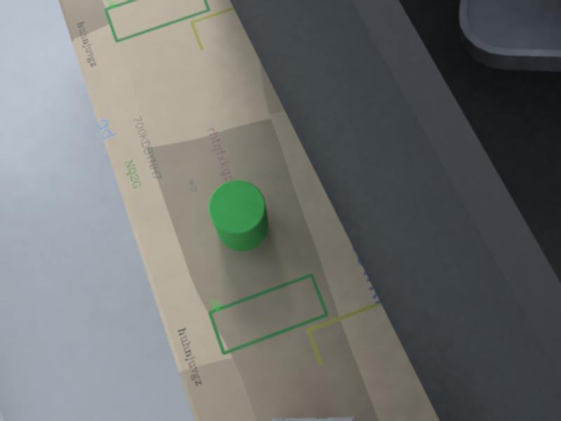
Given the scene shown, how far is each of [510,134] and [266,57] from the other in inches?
4.76

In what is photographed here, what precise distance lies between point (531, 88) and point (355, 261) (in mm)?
121

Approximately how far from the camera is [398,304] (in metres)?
0.305

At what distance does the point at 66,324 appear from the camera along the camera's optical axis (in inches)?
42.27

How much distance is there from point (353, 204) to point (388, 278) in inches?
1.27

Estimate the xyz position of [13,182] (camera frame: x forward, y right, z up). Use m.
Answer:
(1.136, -0.399, 0.042)

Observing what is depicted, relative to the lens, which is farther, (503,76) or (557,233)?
(503,76)

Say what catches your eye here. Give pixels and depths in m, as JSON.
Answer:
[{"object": "cylinder", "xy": [239, 215], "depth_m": 0.322}]

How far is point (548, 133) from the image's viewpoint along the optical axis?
1.182 ft

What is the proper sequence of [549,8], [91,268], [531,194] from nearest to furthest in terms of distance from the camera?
[549,8], [531,194], [91,268]

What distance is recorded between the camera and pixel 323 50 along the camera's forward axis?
24.5 cm

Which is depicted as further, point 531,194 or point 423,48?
point 531,194

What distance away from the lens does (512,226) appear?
0.176m

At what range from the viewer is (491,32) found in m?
0.330

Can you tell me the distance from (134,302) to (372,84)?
0.916 m

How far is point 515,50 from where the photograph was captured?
31.5 centimetres

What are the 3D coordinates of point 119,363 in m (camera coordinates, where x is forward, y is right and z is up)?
(1.057, -0.224, -0.212)

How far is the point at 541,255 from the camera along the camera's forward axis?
0.572ft
